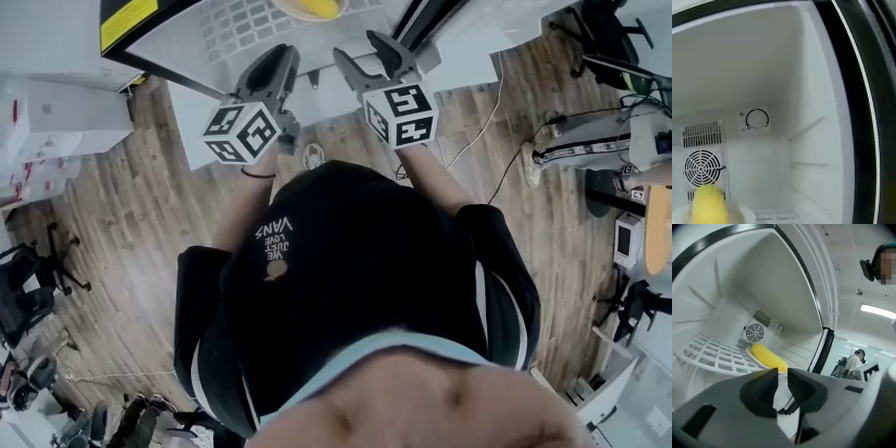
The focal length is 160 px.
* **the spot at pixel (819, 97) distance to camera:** 17.4 cm
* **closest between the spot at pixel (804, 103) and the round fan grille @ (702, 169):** the spot at pixel (804, 103)
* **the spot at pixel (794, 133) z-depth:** 26.4 cm
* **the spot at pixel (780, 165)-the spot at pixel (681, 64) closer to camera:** the spot at pixel (681, 64)
